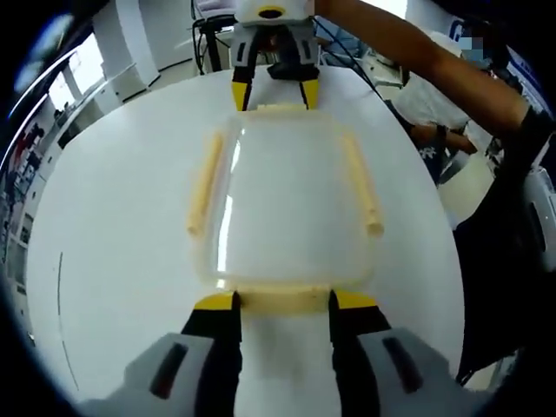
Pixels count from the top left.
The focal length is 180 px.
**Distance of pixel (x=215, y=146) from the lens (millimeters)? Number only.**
183

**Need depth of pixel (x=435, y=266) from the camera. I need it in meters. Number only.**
0.123

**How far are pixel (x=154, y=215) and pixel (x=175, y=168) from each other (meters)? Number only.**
0.059

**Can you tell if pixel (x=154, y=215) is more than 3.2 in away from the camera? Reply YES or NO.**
YES.

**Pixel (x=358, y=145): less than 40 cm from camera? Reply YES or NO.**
YES.

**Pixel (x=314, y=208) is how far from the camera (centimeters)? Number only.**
15.3

